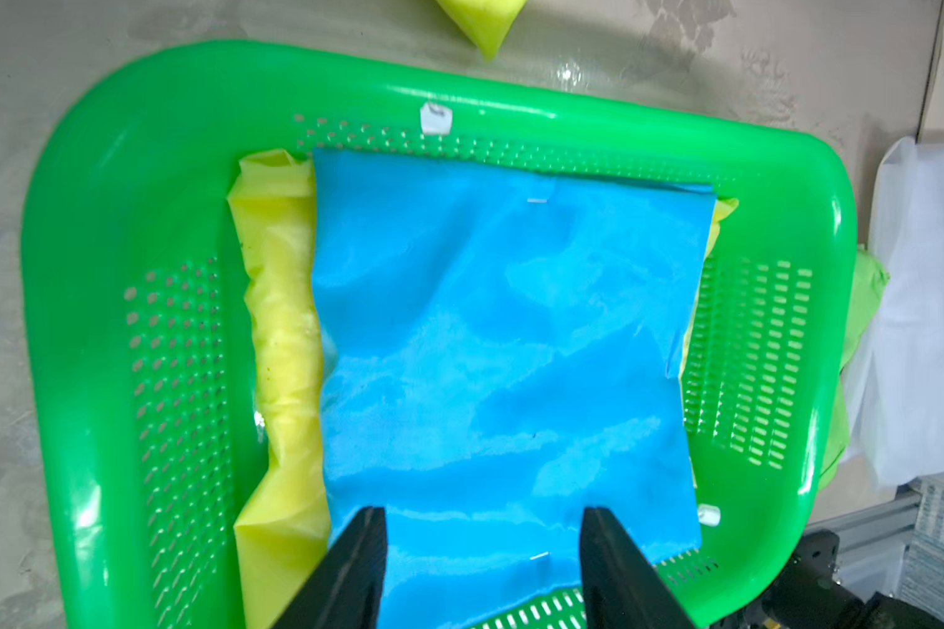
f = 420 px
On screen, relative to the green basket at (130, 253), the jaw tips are lower.
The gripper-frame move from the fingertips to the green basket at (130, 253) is 4.3 inches to the left, 1.6 inches up and 2.1 inches forward.
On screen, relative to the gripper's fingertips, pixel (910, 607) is lower.
